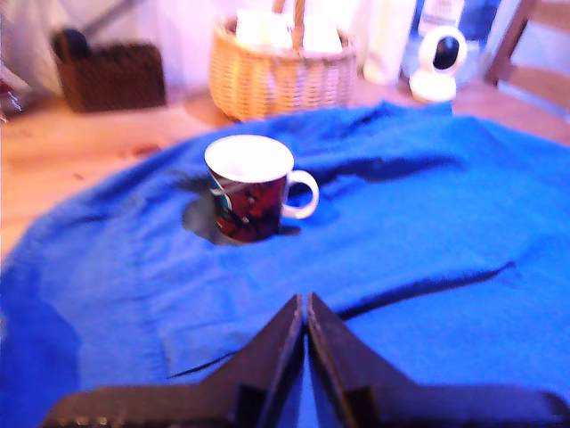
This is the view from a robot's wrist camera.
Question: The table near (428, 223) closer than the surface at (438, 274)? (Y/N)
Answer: N.

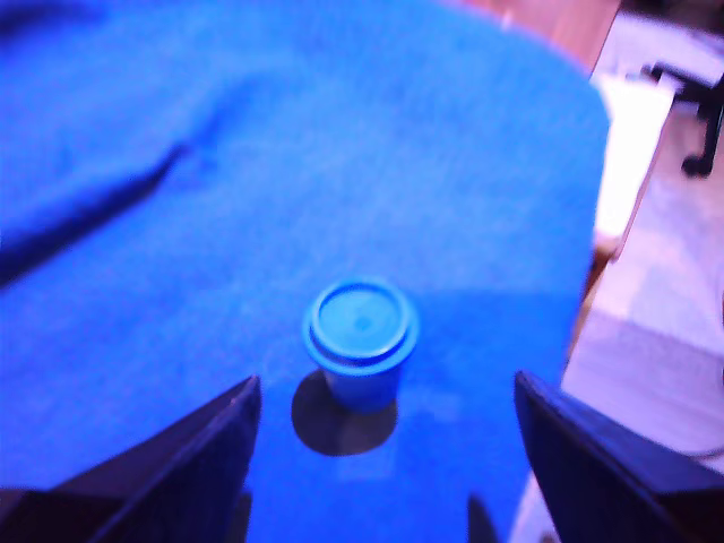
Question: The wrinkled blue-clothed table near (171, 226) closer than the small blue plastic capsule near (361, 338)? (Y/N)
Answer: N.

